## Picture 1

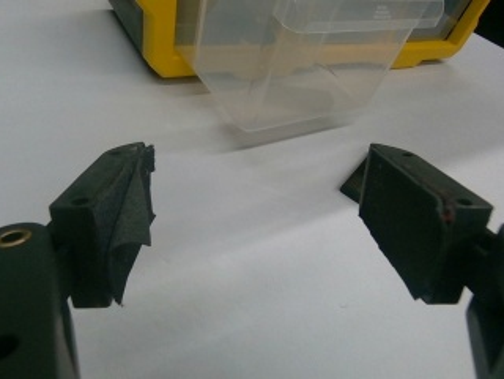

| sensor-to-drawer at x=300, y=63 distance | 18.4 cm |
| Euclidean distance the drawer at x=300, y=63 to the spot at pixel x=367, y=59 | 5.6 cm |
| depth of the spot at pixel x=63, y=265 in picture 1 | 7.0 cm |
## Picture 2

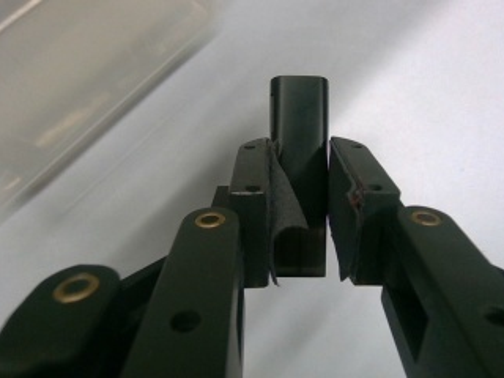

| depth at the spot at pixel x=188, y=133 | 15.5 cm |
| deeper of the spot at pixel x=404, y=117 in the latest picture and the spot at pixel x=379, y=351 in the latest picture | The spot at pixel x=404, y=117 in the latest picture |
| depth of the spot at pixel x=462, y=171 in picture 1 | 27.3 cm |
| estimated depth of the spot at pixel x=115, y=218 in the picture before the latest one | 8.2 cm |
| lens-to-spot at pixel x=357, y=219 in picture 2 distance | 7.9 cm |
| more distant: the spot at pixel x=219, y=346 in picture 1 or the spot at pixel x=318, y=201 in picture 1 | The spot at pixel x=318, y=201 in picture 1 |
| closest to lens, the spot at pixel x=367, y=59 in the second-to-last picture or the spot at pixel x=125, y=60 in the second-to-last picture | The spot at pixel x=367, y=59 in the second-to-last picture |
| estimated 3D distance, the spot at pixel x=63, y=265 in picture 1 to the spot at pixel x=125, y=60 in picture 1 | 24.3 cm |
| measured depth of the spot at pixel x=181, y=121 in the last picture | 15.6 cm |
